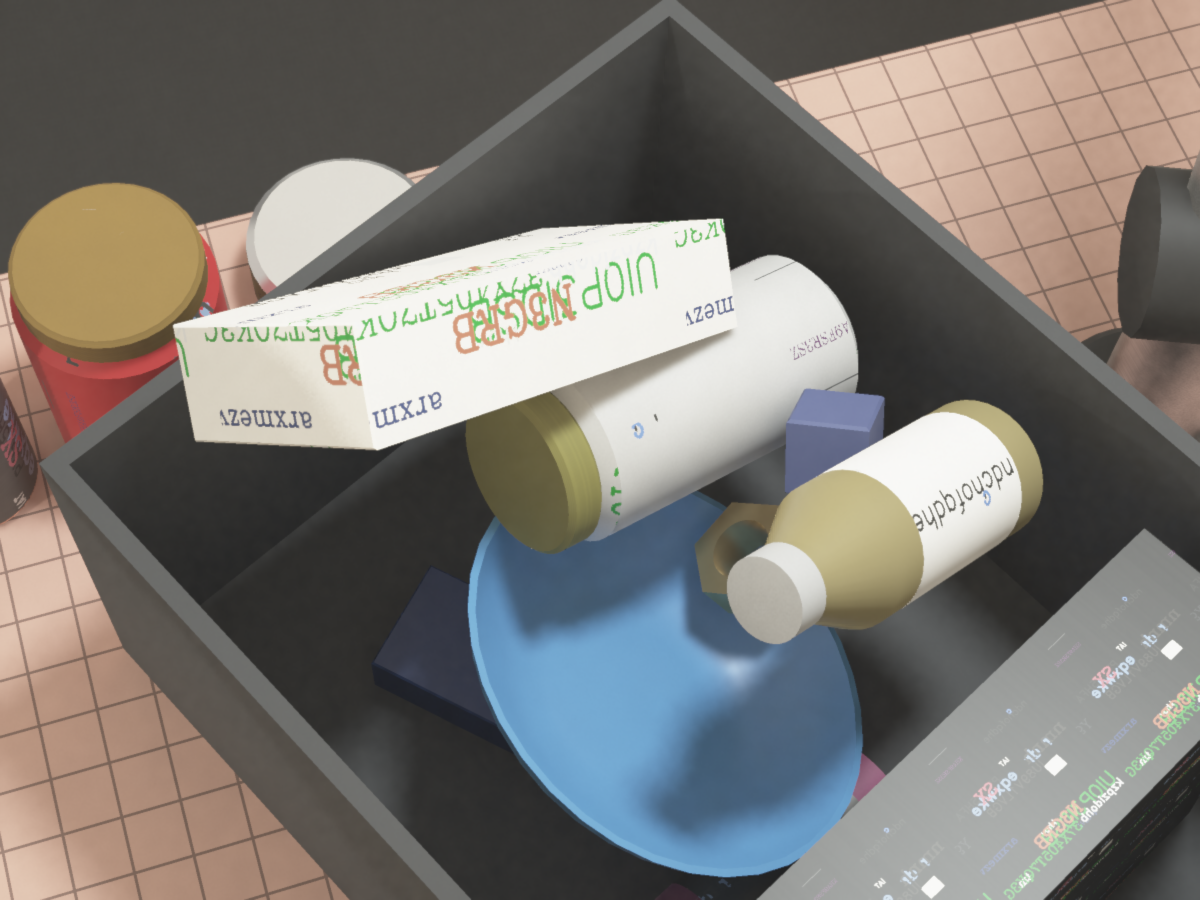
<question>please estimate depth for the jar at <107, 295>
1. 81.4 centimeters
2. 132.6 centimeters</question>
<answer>1</answer>
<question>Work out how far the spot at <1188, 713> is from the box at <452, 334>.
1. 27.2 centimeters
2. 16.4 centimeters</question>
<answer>1</answer>
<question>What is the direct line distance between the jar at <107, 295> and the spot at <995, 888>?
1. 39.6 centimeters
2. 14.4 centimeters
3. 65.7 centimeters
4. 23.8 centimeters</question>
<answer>1</answer>
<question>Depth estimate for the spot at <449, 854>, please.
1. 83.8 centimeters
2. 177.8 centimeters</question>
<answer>1</answer>
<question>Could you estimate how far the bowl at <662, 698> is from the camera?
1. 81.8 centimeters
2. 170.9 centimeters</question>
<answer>1</answer>
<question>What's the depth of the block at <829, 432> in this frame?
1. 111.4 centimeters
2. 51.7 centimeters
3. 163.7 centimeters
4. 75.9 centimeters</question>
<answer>4</answer>
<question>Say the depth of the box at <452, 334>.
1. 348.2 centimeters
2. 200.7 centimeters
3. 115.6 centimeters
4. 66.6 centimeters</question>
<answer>4</answer>
